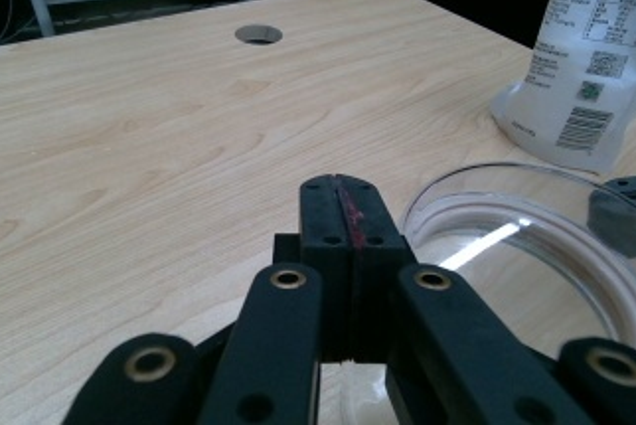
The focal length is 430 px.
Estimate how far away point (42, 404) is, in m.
0.18
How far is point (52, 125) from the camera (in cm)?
31.2
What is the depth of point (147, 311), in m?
0.21
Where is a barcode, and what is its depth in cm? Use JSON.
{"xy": [587, 123], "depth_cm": 29.3}
